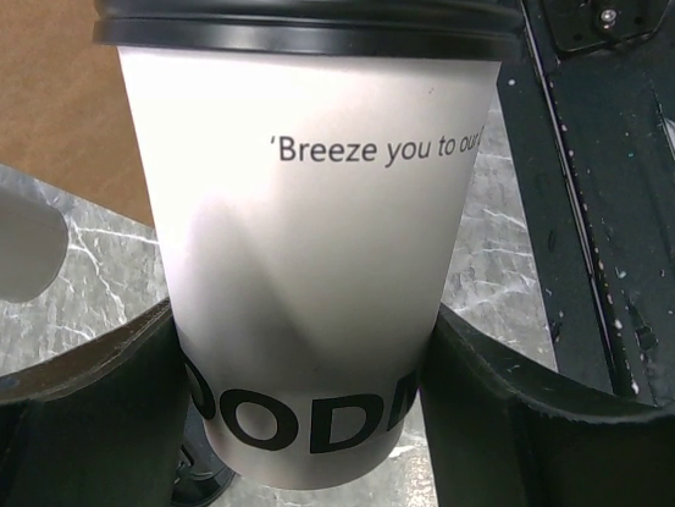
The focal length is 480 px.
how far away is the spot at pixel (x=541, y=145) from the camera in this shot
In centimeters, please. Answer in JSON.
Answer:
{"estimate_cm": 35.1}
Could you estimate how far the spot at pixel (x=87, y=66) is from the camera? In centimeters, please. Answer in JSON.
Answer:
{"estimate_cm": 23.3}
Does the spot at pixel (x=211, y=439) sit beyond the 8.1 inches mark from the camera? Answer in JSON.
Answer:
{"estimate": false}
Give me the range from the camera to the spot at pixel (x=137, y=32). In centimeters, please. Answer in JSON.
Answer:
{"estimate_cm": 7.0}
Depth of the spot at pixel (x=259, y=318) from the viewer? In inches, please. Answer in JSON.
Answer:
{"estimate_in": 3.7}
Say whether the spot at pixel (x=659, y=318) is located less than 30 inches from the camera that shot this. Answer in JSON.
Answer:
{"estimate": true}
